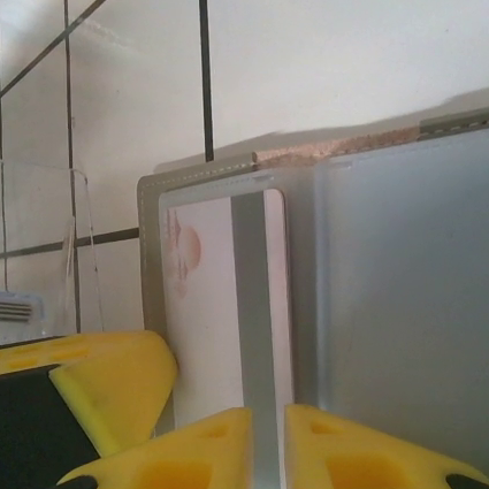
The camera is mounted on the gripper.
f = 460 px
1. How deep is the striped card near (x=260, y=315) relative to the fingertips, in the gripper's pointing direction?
Roughly 2.7 centimeters.
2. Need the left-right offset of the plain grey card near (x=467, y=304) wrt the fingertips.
3.4 centimeters to the right.
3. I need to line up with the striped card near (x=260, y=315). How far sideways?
0.2 centimeters to the left.
